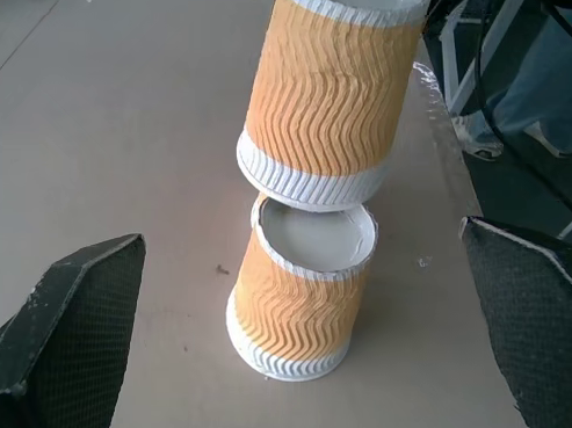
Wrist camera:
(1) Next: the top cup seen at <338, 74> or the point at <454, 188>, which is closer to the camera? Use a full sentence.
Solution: Of the top cup seen at <338, 74> and the point at <454, 188>, the one in front from the camera's view is the top cup seen at <338, 74>.
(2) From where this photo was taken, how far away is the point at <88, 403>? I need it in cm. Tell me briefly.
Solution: The point at <88, 403> sits 7 cm from the camera.
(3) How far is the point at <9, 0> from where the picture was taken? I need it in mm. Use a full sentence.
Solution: Along the camera's viewing axis, the point at <9, 0> is 439 mm out.
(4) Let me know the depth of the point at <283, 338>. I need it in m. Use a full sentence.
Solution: Seen from the camera, the point at <283, 338> lies at a depth of 0.21 m.
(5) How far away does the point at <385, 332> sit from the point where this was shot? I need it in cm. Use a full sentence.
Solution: The range from the camera to the point at <385, 332> is 26 cm.
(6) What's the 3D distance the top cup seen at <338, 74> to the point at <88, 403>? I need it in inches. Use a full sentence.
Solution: A string stretched from the top cup seen at <338, 74> to the point at <88, 403> would measure 5 in.
